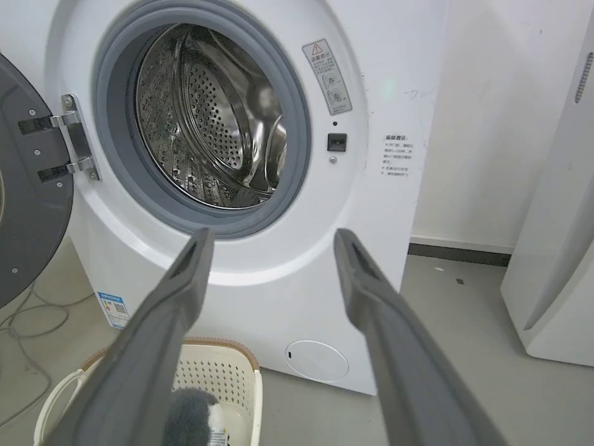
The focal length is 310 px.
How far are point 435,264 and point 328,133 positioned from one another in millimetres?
730

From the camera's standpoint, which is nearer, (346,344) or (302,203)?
(302,203)

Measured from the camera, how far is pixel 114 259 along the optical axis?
1.823ft

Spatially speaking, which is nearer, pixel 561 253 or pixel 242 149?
pixel 561 253

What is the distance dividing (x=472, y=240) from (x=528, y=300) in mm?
270

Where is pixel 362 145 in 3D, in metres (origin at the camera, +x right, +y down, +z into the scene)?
(0.075, -0.090, 0.359)

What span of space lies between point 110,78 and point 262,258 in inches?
13.65

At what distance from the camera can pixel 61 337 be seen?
696 millimetres

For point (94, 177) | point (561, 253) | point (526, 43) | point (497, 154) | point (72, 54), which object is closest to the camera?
point (72, 54)

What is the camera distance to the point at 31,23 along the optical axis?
370mm

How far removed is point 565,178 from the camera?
0.569m

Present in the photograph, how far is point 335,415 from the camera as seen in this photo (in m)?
0.558

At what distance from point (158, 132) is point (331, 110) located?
520 mm

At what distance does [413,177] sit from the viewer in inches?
13.93

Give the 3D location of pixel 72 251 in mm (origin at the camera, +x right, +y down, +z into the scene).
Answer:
(-815, 105, 1023)

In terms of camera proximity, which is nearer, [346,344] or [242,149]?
[346,344]

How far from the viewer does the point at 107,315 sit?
2.182 feet

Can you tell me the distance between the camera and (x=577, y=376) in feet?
2.049

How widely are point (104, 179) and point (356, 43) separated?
0.445 meters

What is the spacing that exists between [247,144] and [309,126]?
1.499ft

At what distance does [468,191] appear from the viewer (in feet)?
2.802

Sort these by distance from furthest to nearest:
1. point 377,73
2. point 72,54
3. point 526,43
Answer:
point 526,43 → point 72,54 → point 377,73

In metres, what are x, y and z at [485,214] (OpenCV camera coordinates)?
(0.512, -0.023, 0.870)
